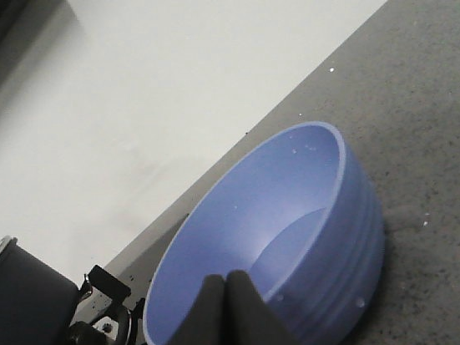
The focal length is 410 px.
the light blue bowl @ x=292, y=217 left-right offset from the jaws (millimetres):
49 right
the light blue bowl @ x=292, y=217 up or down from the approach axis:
down
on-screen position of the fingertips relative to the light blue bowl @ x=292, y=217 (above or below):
below
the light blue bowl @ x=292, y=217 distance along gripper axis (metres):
0.173
